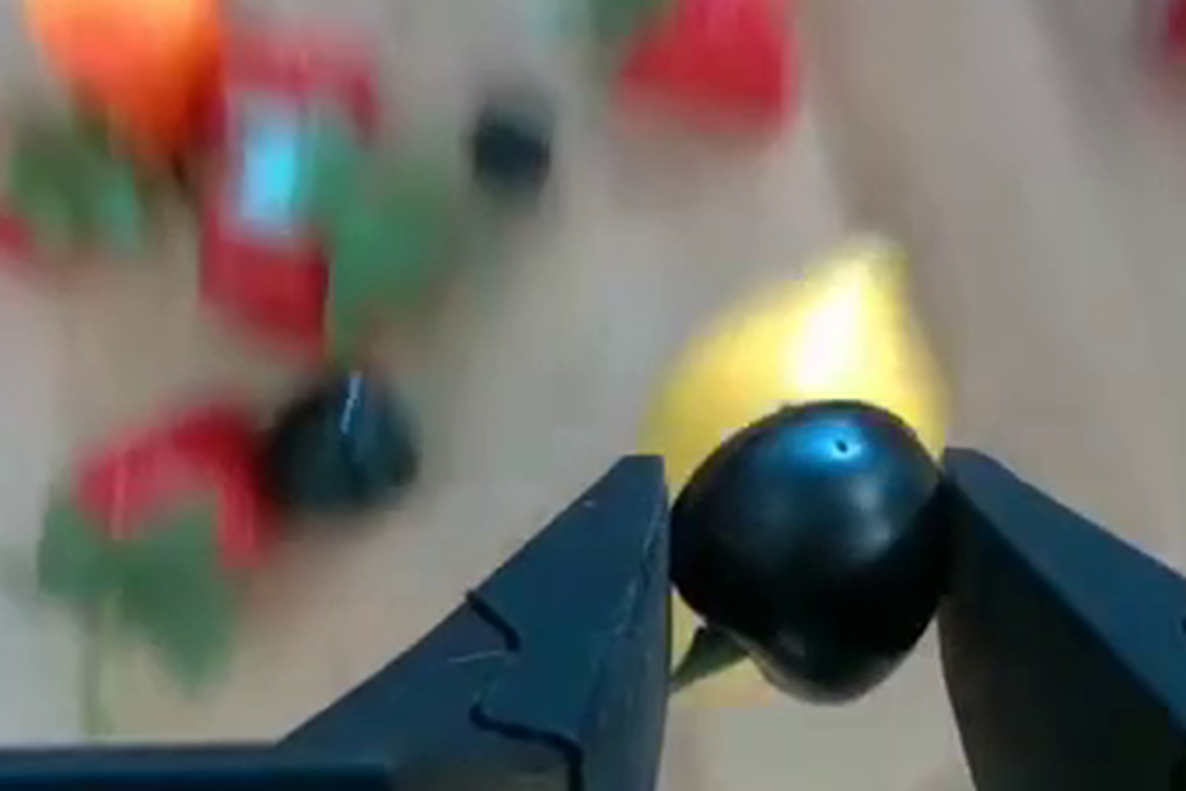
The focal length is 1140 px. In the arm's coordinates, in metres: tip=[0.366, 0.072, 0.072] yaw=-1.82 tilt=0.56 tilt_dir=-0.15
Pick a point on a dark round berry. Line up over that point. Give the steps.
Dark round berry: at (809, 540)
Where the gripper would land: (825, 520)
Error right in the picture ≈ -0.001 m
Error up in the picture ≈ -0.002 m
Picture right, in the arm's axes = (cos(yaw), sin(yaw)) = (cos(-1.82), sin(-1.82)) = (-0.247, -0.969)
Picture up, in the arm's axes = (-sin(yaw), cos(yaw)) = (0.969, -0.247)
Move = error right × picture right + error up × picture up = -0.001 × (-0.247, -0.969) + (-0.002) × (0.969, -0.247) = (-0.002, 0.001) m
Goal = tip + move = (0.366, 0.072) + (-0.002, 0.001) = (0.364, 0.073) m
Length of the move = √((-0.002)² + 0.001²) = 0.002 m
Already lined up (within 0.02 m)? 0.002 < 0.02, so yes
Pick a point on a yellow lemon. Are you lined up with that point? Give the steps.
Yellow lemon: at (799, 365)
Where the gripper would land: (825, 520)
Error right in the picture ≈ -0.002 m
Error up in the picture ≈ 0.022 m
Picture right, in the arm's axes = (cos(yaw), sin(yaw)) = (cos(-1.82), sin(-1.82)) = (-0.247, -0.969)
Picture up, in the arm's axes = (-sin(yaw), cos(yaw)) = (0.969, -0.247)
Move = error right × picture right + error up × picture up = -0.002 × (-0.247, -0.969) + 0.022 × (0.969, -0.247) = (0.022, -0.003) m
Goal = tip + move = (0.366, 0.072) + (0.022, -0.003) = (0.388, 0.069) m
Length of the move = √(0.022² + (-0.003)²) = 0.022 m
Lined up (within 0.02 m)? 0.022 ≥ 0.02, so no
